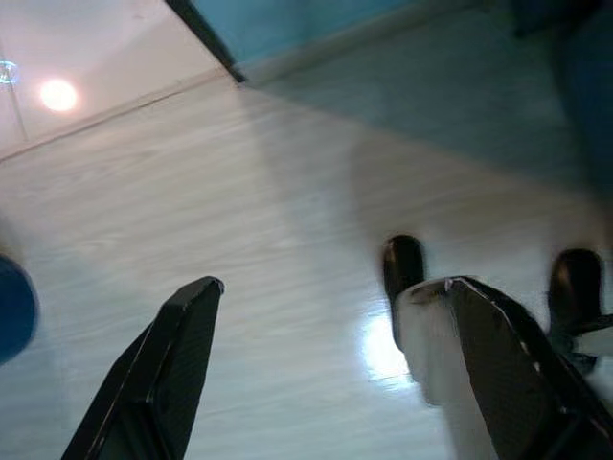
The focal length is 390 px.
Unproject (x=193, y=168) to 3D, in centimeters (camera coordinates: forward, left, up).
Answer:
(65.3, 19.5, 10.3)

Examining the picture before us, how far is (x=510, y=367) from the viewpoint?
0.260ft

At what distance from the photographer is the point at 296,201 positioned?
63.0 cm

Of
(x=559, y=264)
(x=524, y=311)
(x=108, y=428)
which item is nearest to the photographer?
(x=108, y=428)

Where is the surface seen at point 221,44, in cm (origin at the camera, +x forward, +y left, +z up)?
(54.2, 12.4, 25.9)

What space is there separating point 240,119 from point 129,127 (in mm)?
205

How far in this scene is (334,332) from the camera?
632 millimetres

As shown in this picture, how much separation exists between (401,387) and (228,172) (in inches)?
17.63

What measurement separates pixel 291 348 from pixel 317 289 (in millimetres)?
107

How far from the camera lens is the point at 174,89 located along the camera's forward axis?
66.9 cm

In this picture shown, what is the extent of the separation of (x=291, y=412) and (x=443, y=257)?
0.358m

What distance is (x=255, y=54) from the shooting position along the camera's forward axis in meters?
0.595

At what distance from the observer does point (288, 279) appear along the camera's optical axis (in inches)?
25.01

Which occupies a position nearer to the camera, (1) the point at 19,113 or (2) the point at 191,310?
(2) the point at 191,310

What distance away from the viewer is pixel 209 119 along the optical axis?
64.9cm

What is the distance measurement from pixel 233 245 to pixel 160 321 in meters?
0.572

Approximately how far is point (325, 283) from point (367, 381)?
174mm

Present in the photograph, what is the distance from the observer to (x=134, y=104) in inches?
26.97

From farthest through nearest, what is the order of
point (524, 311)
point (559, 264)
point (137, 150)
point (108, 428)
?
point (137, 150)
point (559, 264)
point (524, 311)
point (108, 428)

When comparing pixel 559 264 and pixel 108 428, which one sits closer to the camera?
pixel 108 428

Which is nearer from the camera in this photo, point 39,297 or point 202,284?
point 202,284

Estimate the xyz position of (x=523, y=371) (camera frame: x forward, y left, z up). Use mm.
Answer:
(75, -41, -27)

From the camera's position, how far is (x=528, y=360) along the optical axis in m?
0.073
